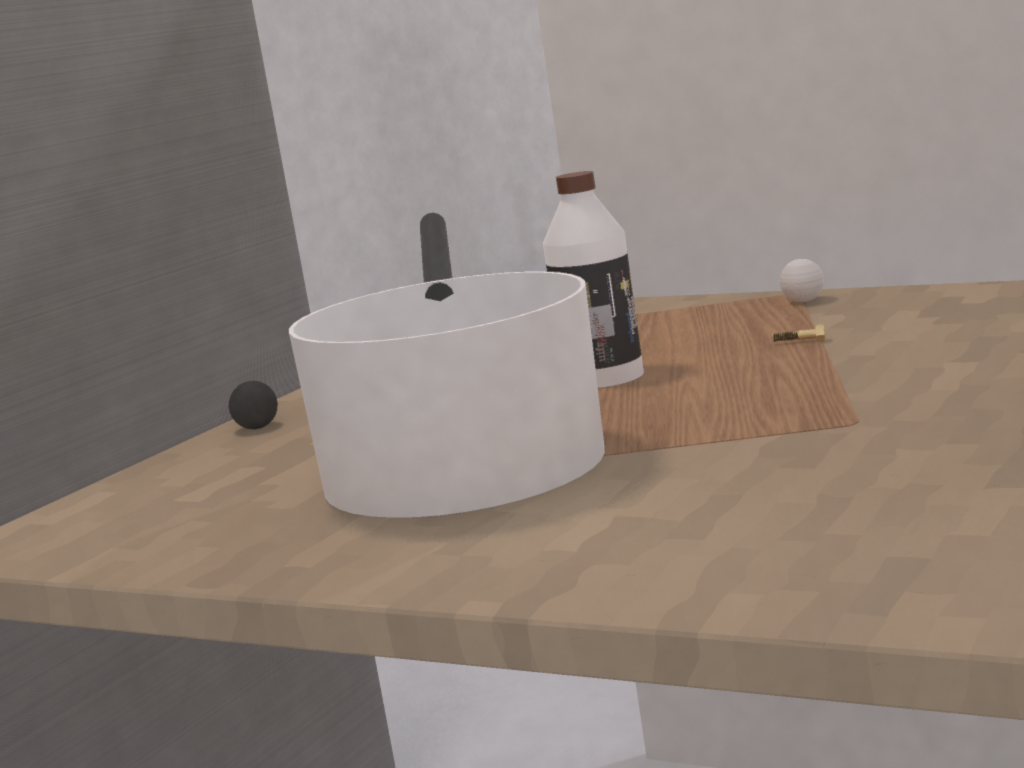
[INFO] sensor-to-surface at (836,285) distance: 66.9 in
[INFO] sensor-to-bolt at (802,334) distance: 49.4 in
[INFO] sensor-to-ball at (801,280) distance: 54.5 in
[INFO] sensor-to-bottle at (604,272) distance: 47.1 in
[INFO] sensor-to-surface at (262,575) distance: 35.7 in
